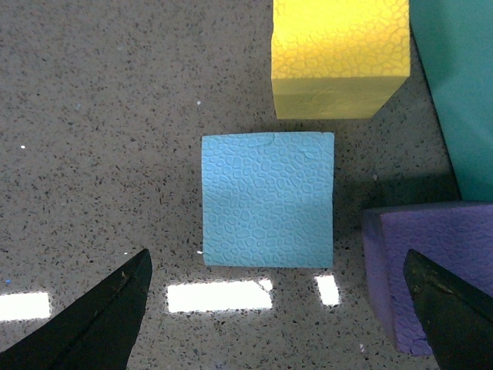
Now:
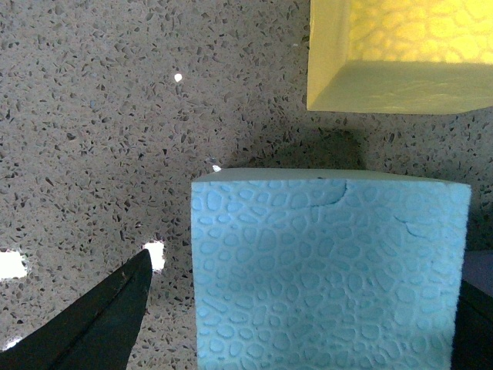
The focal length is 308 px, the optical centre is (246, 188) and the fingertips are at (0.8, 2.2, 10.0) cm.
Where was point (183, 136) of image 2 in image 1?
[201, 137]
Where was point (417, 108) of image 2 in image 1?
[340, 112]
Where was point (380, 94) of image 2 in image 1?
[307, 101]
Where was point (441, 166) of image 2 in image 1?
[365, 150]
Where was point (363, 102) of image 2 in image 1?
[303, 109]
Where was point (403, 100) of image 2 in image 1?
[325, 106]
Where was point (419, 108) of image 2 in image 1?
[341, 112]
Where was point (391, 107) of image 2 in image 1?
[325, 113]
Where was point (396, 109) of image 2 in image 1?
[330, 115]
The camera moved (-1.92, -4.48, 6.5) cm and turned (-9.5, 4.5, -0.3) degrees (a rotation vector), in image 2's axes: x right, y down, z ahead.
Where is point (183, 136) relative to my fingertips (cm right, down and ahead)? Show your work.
Match in image 1: (201, 137)
Lens distortion: small
With the camera's turn undone = (201, 137) rotated by (9.5, -4.5, 0.3) degrees = (174, 81)
Parallax in y = 81 - 136 = -55 px
Pixels from centre = 81 - 188 = -107 px
Depth = (focal length * move down - pixels from centre * move ahead) / parallax = (308 * (-4.48) - (-107) * 6.5) / (-55) = (-1379.84 - (-695.5)) / (-55) = -684.34 / (-55) = 12.4 cm
Right of the camera = (x - centre x) * depth / focal length = (183 - 246) * 12.4 / 308 = -2.5 cm
Down from the camera = (y - centre y) * depth / focal length = (136 - 188) * 12.4 / 308 = -2.1 cm
Offset = (right, down, depth) - fingertips = (-2.5, -2.1, 12.4) - (0.8, 2.2, 10.0) = (-3.3, -4.3, 2.4) cm
Would the fingertips close on that exact spot? no
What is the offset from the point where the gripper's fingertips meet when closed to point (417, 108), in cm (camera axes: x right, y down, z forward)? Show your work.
Match in image 1: (340, 112)
Lens distortion: small
With the camera's turn undone = (340, 112) rotated by (9.5, -4.5, 0.3) degrees = (319, 58)
Parallax in x = 319 - 417 = -98 px
Pixels from centre = 319 - 246 = 73 px
Depth = (focal length * move right - pixels from centre * move ahead) / parallax = (308 * (-1.92) - 73 * 6.5) / (-98) = (-591.36 - 474.5) / (-98) = -1065.86 / (-98) = 10.9 cm
Right of the camera = (x - centre x) * depth / focal length = (417 - 246) * 10.9 / 308 = 6.1 cm
Down from the camera = (y - centre y) * depth / focal length = (108 - 188) * 10.9 / 308 = -2.8 cm
Offset = (right, down, depth) - fingertips = (6.1, -2.8, 10.9) - (0.8, 2.2, 10.0) = (5.3, -5.0, 0.9) cm
Would the fingertips close on that exact spot? no
